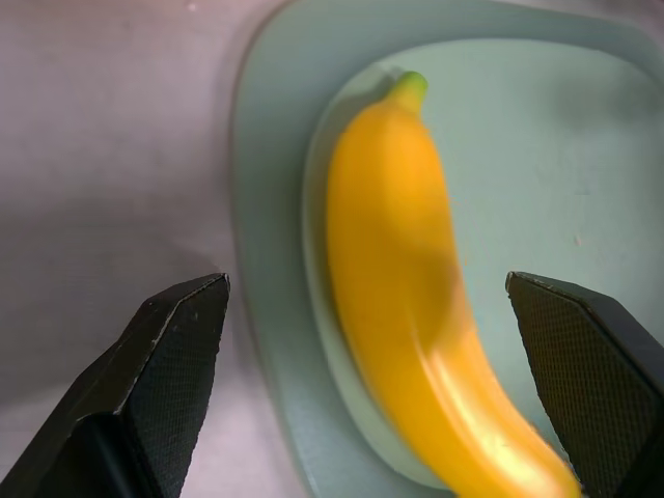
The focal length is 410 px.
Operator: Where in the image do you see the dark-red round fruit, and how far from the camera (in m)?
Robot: Not in the image
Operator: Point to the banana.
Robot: 416,280
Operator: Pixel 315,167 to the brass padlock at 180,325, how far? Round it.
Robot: Brass padlock not visible
